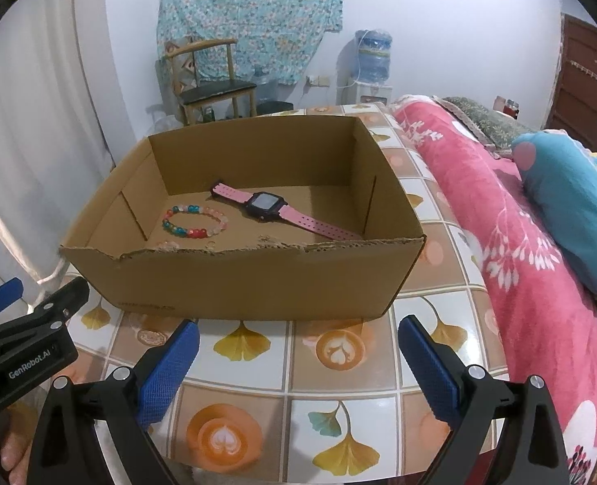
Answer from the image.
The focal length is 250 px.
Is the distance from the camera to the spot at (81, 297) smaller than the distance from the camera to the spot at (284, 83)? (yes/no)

Yes.

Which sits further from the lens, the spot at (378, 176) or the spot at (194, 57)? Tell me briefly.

The spot at (194, 57), by depth.

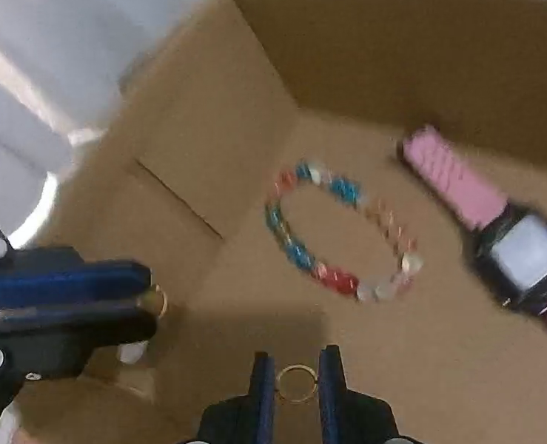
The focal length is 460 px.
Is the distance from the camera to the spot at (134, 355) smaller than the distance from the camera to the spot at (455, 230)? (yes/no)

No.

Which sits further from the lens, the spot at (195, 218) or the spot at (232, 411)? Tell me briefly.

The spot at (195, 218), by depth.

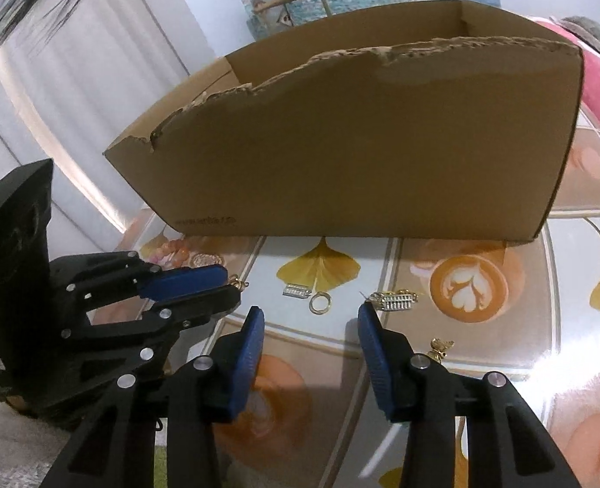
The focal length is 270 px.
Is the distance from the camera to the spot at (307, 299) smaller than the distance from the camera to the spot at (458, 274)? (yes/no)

No.

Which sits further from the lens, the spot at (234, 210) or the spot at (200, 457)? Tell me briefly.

The spot at (234, 210), by depth.

